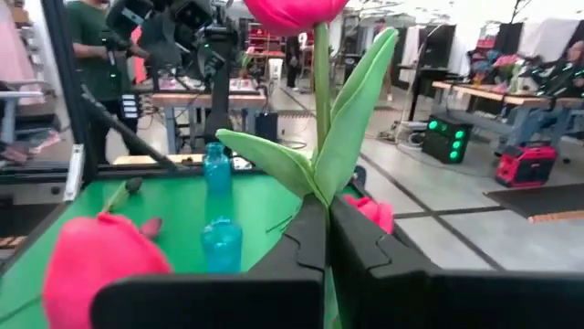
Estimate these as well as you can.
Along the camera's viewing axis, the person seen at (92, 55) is 7 feet out.
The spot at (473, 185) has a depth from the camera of 9 feet.
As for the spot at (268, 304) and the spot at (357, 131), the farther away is the spot at (357, 131).
